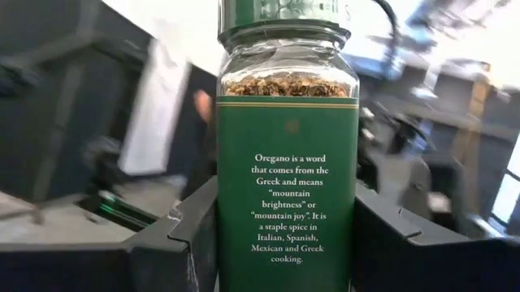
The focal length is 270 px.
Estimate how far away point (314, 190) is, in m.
0.079
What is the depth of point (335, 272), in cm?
8.1
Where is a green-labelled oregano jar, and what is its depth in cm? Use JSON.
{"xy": [286, 186], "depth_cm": 7.9}
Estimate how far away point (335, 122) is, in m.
0.079
